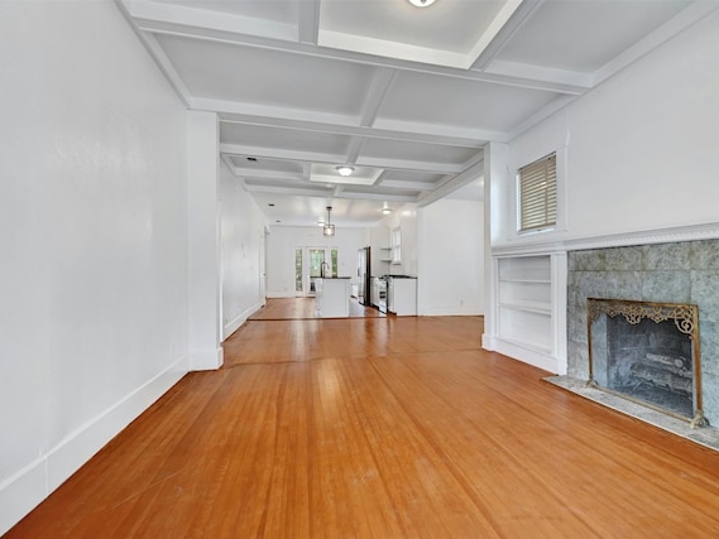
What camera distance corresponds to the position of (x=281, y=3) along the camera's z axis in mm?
2199

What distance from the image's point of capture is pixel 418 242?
297 inches

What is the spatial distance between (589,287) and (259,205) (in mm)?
8082

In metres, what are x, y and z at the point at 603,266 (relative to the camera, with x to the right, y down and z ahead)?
(2.15, -0.02, 2.71)

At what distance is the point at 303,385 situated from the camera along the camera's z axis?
119 inches

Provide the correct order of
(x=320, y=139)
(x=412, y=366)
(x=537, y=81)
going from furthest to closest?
(x=320, y=139), (x=412, y=366), (x=537, y=81)

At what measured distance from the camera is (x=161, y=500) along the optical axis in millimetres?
1506

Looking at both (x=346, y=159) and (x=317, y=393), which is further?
(x=346, y=159)

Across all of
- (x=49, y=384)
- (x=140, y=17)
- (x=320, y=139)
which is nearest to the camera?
(x=49, y=384)

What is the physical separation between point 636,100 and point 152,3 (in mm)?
3672

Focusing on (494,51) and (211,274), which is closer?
(494,51)

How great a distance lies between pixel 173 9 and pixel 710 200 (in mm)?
3835

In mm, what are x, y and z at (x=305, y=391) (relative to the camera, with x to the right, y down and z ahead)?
(-467, 1075, 2849)

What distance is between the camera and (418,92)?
3.18 m

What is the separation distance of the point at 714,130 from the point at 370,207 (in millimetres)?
7657

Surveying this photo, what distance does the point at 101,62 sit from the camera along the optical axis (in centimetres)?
202

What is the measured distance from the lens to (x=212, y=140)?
3525 millimetres

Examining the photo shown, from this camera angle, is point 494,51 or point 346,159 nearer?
point 494,51

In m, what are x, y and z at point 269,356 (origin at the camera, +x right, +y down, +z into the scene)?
(-1.11, 1.09, 4.08)

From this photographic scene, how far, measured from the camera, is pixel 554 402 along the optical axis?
251cm

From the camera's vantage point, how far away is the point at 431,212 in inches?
299

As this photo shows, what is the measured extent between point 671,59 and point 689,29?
0.18 m

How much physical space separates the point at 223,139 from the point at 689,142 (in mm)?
4806
